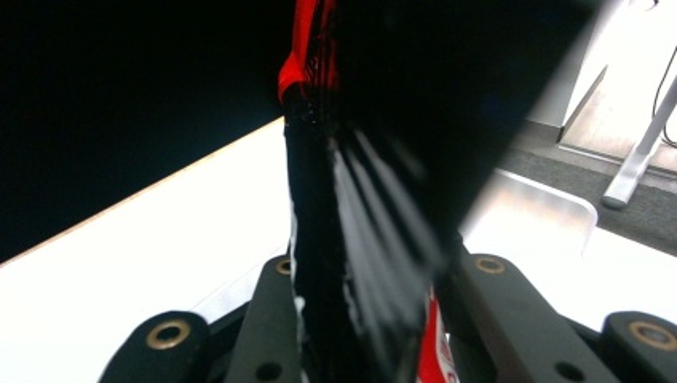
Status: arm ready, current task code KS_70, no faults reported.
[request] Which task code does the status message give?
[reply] KS_70
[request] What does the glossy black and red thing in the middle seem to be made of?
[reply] shiny plastic film
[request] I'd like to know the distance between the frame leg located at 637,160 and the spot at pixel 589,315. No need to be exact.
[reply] approximately 1343 mm
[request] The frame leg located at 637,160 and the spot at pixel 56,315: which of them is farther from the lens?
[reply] the frame leg located at 637,160
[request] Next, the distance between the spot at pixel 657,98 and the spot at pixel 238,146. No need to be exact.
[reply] approximately 1933 mm
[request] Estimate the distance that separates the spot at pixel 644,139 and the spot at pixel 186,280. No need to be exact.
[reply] approximately 1564 mm
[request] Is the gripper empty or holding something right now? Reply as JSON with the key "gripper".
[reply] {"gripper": "holding something"}
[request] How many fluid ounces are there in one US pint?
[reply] 16 fluid ounces
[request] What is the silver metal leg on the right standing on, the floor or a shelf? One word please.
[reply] floor
